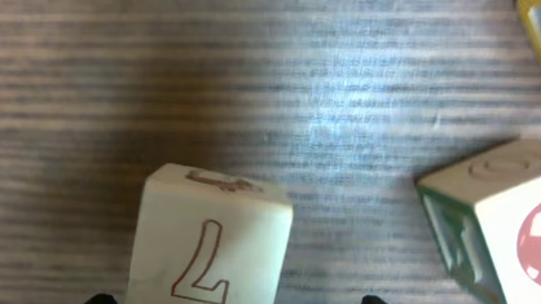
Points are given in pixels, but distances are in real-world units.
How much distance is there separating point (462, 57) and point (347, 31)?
0.099 feet

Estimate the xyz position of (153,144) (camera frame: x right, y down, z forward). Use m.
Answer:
(-0.031, -0.002, 0.110)

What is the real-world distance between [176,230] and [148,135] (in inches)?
1.60

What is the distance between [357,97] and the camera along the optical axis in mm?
112

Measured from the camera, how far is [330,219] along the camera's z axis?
0.12m

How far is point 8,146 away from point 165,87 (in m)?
0.05

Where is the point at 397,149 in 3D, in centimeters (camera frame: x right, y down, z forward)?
(3.3, -0.1, 11.4)

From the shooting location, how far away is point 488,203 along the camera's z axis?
8.6 centimetres

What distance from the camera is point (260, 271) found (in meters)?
0.08

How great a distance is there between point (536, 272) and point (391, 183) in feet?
0.12

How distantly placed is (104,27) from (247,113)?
0.143 feet

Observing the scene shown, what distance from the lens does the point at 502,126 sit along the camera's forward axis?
115 mm

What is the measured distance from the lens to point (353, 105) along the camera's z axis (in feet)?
0.37

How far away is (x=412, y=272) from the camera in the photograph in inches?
4.63

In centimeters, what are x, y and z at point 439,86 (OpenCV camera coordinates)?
(4.3, -1.7, 11.3)

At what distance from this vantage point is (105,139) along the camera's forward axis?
11.0 centimetres

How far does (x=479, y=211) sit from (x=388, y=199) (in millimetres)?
31

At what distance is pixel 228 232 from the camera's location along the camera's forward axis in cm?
7.8
